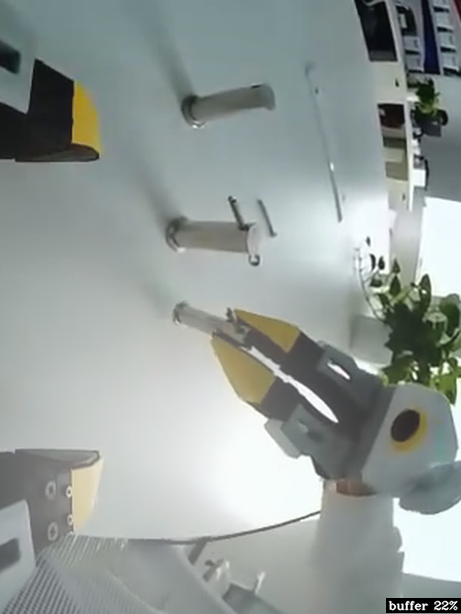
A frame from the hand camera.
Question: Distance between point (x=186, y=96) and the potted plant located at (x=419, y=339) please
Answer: 78.2 cm.

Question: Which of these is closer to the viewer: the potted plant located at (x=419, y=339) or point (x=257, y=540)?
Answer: The potted plant located at (x=419, y=339).

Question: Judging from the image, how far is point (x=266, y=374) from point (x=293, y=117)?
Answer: 31.4 cm.

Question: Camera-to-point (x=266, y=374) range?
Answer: 19.4 cm.

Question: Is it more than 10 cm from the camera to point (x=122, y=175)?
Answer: Yes.

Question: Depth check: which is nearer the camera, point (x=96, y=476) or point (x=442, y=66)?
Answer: Point (x=96, y=476).

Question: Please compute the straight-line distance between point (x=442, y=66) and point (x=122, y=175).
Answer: 530.1 cm.

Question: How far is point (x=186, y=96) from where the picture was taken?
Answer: 19.7 cm.

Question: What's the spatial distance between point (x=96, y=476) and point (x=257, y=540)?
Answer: 253.7 cm.

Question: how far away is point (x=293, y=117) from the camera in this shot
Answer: 33.7 cm.

